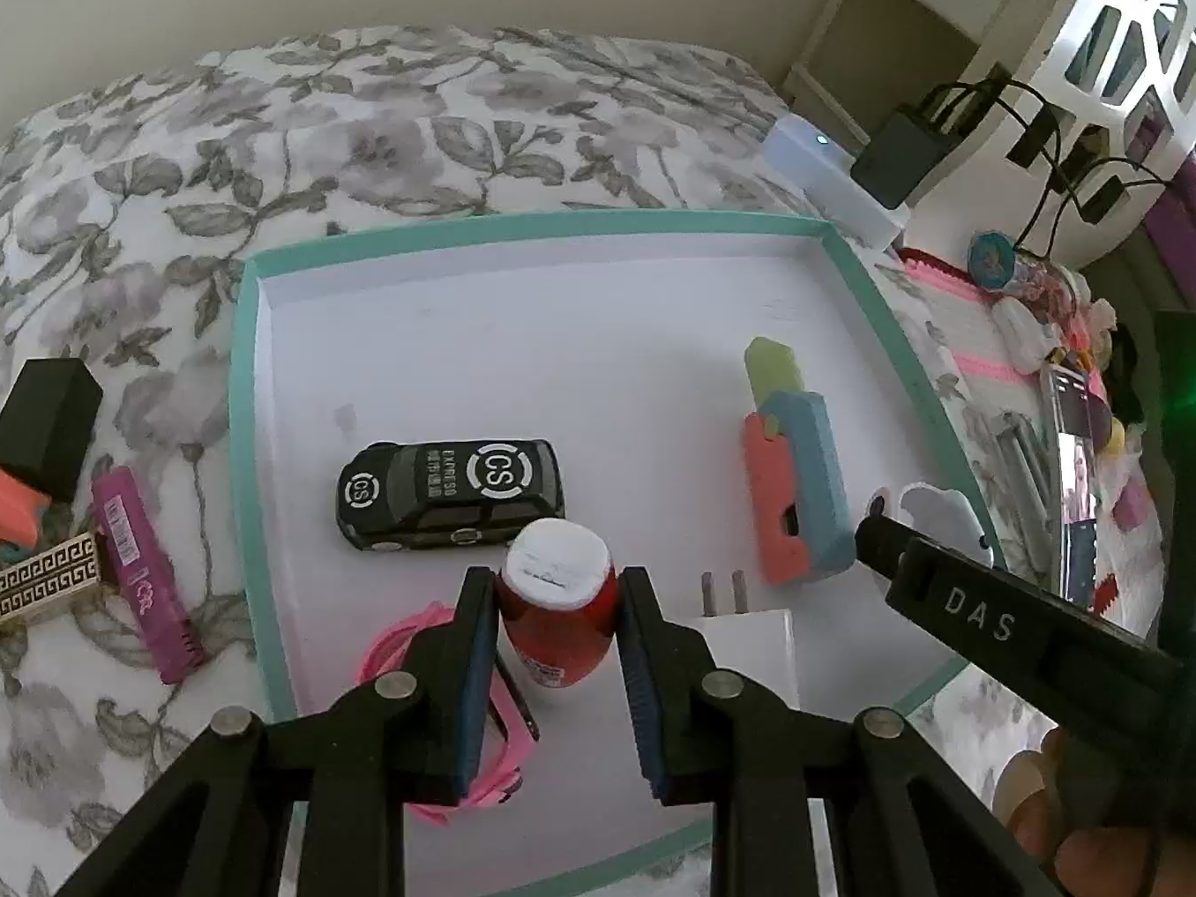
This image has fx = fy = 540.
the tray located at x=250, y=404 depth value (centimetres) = 16
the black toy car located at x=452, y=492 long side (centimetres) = 7
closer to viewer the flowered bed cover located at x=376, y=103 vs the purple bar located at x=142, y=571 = purple bar
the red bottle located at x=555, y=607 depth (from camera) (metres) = 0.10
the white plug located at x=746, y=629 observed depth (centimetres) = 15
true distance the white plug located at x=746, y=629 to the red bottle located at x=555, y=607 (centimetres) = 8
